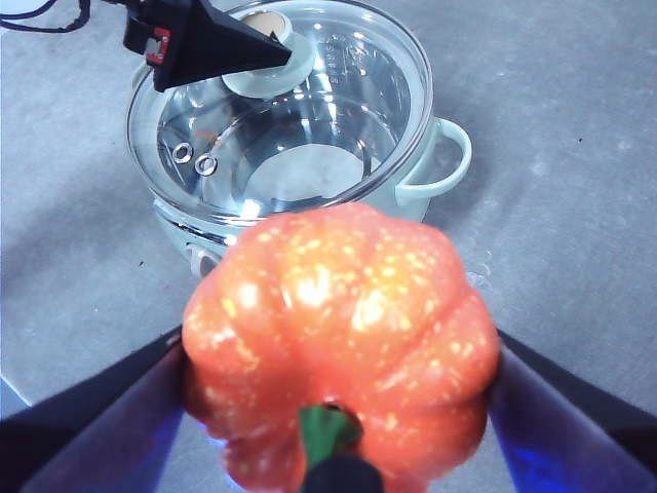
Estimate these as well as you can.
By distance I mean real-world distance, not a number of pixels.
[request] Tell me how far it is between the spot at (396, 304) and the spot at (198, 432).
[reply] 13.2 in
[request] Where in the image do you see a green stem, and how far from the camera (in inches)? If something is missing from the image, reply "None".
[reply] (326, 429), 3.7 in
[request] I want to know how far the spot at (627, 185) is from the camera.
[reply] 17.6 in
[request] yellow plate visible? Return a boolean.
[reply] False
